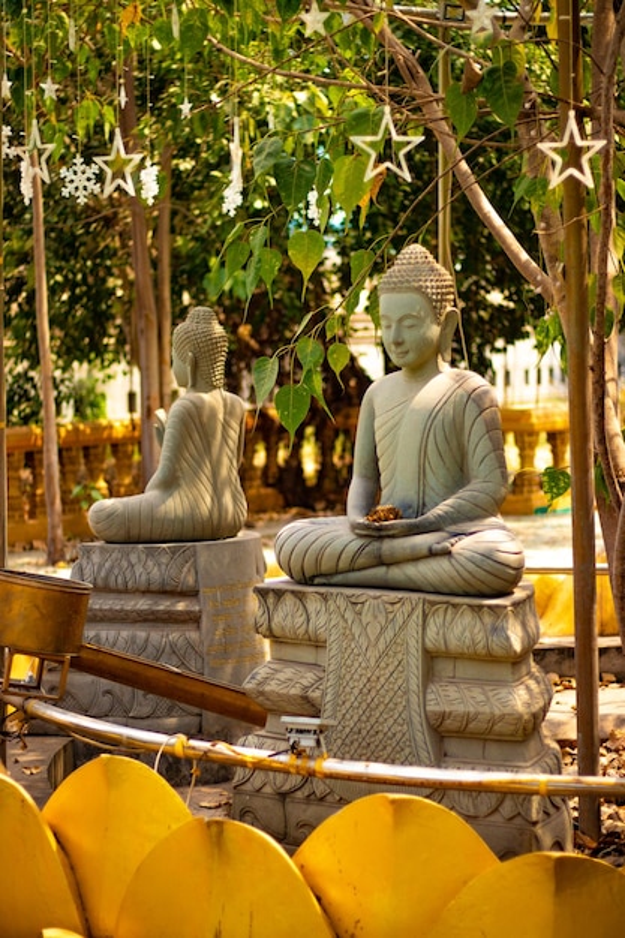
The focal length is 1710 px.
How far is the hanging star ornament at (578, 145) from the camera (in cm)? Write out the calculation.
Edge pixels: (572, 109), (572, 178)
True size ≈ 15.3 cm
Size in the image = 178 - 109 = 69 px
Depth = focal length · true size / size in the image = 1710 · 15.3 / 69 = 379.2 cm
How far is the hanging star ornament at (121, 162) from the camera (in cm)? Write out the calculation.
Edge pixels: (115, 128), (114, 191)
True size ≈ 17.1 cm
Size in the image = √((115 - 114)² + (191 - 128)²) = 63 px
Depth = focal length · true size / size in the image = 1710 · 17.1 / 63 = 464.1 cm
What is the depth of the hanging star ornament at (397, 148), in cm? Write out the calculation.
Edge pixels: (384, 105), (384, 172)
True size ≈ 15.1 cm
Size in the image = 172 - 105 = 67 px
Depth = focal length · true size / size in the image = 1710 · 15.1 / 67 = 385.4 cm
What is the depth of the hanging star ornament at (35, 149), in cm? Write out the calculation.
Edge pixels: (34, 118), (47, 183)
True size ≈ 18.7 cm
Size in the image = √((47 - 34)² + (183 - 118)²) = 66 px
Depth = focal length · true size / size in the image = 1710 · 18.7 / 66 = 484.5 cm
